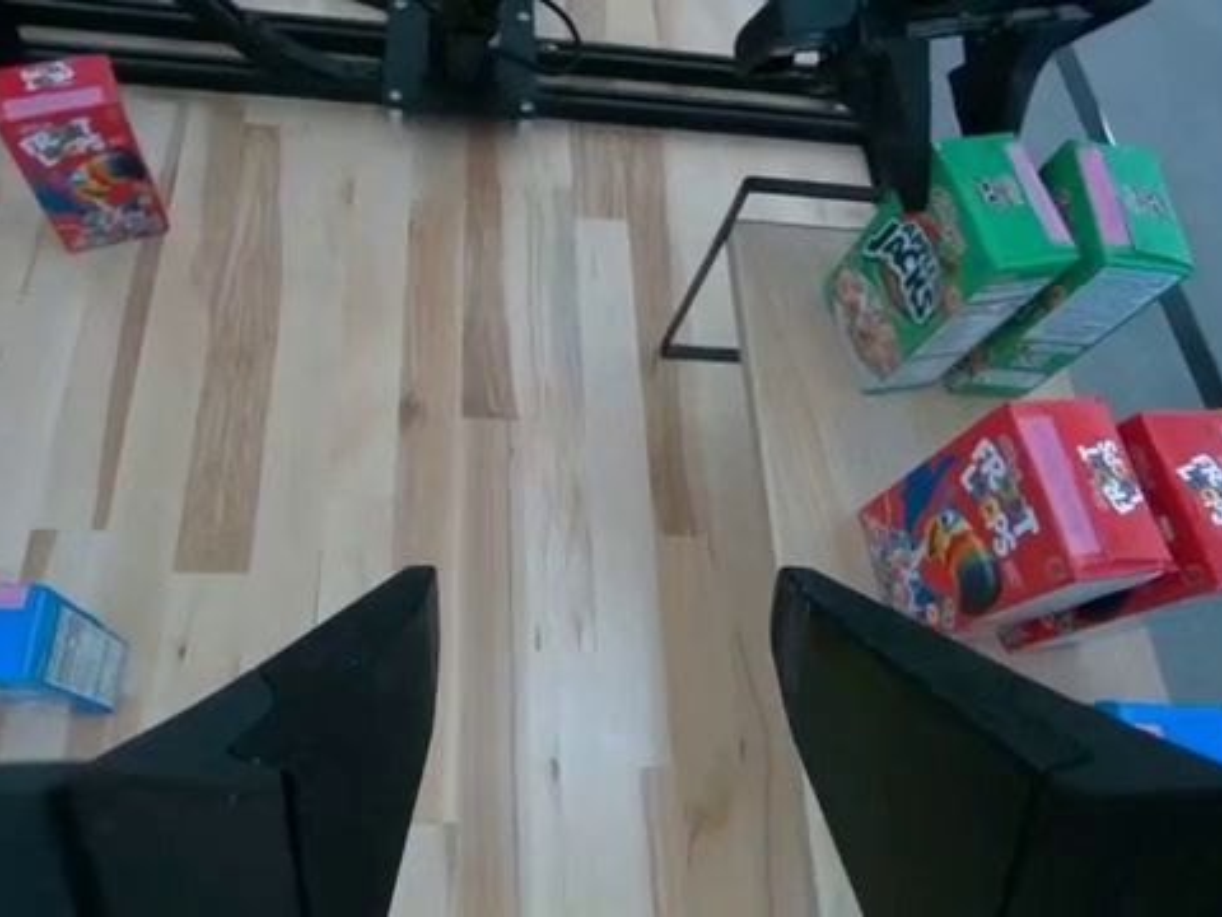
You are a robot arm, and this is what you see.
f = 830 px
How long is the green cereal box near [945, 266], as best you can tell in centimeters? About 12.4cm.
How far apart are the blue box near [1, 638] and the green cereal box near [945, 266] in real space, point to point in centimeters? About 46.2cm.
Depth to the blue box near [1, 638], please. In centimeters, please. About 36.6cm.
